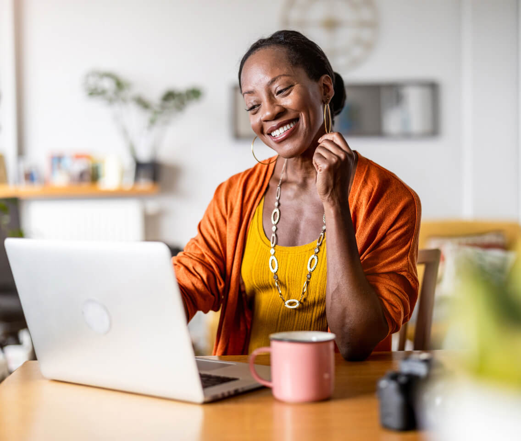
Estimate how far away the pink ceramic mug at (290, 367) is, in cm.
76.0
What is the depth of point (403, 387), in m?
0.660
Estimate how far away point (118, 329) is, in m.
0.804
